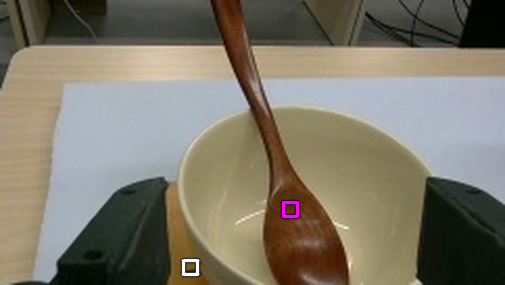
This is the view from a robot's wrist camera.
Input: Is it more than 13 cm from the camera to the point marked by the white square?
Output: yes
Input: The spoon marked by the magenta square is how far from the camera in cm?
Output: 22 cm
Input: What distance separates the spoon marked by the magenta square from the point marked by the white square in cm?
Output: 6 cm
